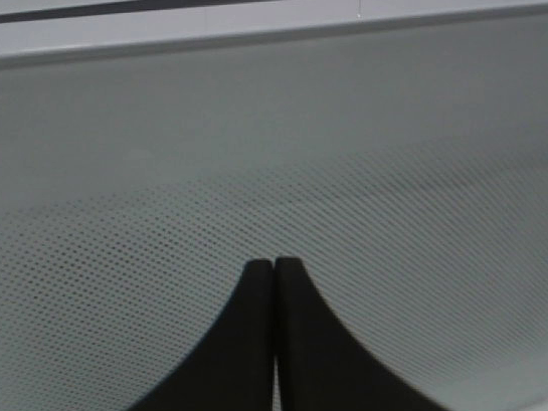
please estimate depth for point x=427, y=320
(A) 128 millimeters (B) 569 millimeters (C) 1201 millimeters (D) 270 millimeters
(D) 270 millimeters
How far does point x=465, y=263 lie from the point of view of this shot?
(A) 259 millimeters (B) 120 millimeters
(A) 259 millimeters
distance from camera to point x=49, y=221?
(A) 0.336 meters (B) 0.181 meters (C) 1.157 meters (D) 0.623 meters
(B) 0.181 meters
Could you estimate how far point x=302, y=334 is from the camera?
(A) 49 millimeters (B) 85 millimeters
(B) 85 millimeters
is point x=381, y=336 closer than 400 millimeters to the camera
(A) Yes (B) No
(A) Yes
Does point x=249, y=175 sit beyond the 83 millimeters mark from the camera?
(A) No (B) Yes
(B) Yes
